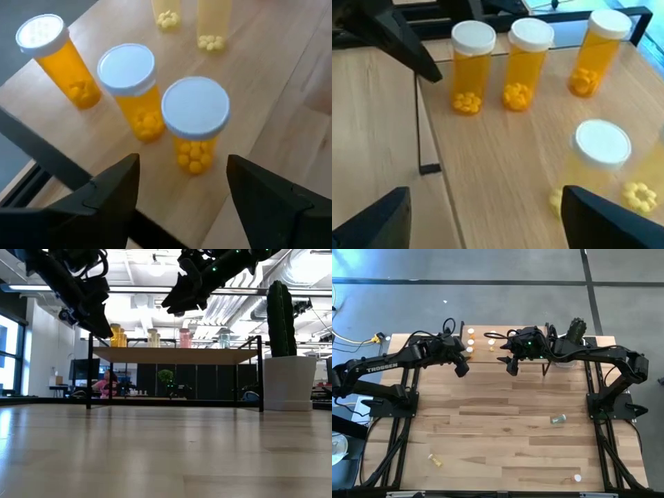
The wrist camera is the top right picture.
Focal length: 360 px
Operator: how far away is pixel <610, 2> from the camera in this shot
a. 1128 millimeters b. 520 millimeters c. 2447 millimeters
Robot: c.
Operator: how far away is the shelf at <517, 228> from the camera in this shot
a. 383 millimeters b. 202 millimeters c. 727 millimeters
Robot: b.
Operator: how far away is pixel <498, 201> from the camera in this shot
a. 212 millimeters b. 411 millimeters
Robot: a.
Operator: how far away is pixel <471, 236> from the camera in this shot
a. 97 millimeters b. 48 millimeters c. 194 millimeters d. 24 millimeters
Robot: c.
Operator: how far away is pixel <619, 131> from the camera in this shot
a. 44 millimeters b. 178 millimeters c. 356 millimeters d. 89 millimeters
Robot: b.
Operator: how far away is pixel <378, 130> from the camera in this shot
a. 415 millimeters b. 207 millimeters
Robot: a.
